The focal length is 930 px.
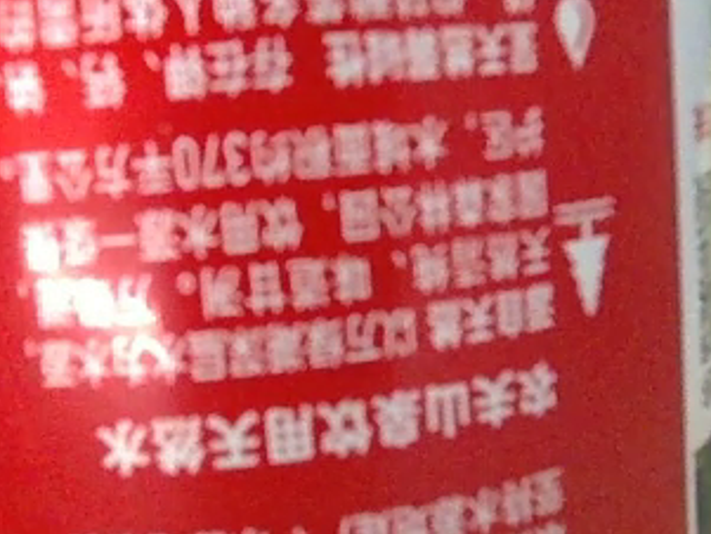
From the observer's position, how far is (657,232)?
61 mm

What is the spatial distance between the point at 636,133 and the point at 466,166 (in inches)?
0.53

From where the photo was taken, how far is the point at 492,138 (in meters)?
0.053

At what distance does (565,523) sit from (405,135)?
0.025m

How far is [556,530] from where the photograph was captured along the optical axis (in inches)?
2.21

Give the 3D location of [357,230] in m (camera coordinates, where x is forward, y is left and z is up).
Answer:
(0.051, 0.000, 0.002)

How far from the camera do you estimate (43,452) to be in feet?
0.166

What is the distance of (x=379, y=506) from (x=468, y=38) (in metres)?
0.027

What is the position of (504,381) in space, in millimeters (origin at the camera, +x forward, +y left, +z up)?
(54, -9, -7)

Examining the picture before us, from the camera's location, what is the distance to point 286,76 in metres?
0.049

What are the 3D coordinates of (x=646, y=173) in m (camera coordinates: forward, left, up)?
(0.060, -0.018, 0.006)

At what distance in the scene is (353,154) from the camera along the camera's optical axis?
0.166 feet

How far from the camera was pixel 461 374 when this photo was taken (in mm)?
53

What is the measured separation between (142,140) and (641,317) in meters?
0.033

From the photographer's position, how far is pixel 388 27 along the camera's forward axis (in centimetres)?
5.1

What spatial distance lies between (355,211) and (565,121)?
15mm

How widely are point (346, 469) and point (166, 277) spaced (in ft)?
0.047

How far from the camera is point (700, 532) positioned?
0.065 meters
